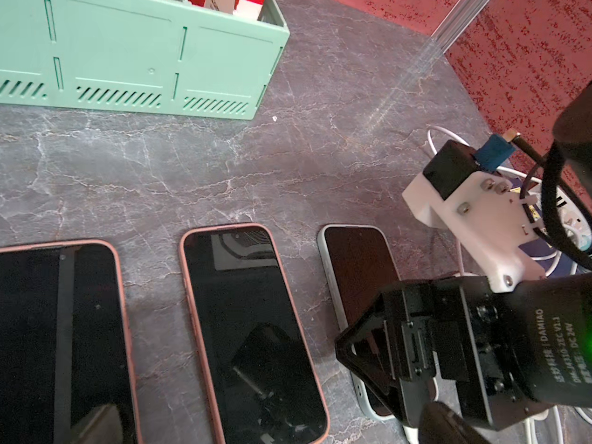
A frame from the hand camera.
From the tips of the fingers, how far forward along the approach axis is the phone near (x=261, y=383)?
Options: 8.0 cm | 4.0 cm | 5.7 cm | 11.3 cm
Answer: 8.0 cm
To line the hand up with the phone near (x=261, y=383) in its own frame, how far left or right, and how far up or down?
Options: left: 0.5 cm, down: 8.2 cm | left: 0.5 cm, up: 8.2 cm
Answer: left: 0.5 cm, down: 8.2 cm
